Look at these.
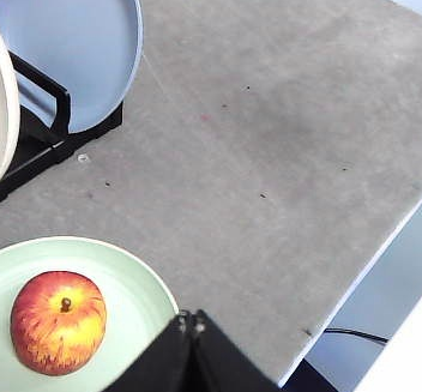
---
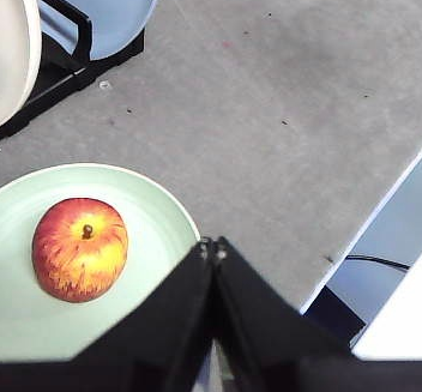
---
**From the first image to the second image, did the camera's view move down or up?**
down

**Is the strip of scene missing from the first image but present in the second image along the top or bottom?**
bottom

